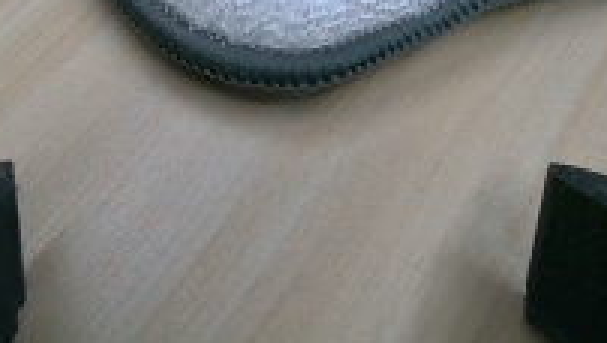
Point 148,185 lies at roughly 112mm from the camera.
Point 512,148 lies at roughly 125mm from the camera.
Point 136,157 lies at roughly 114mm from the camera.
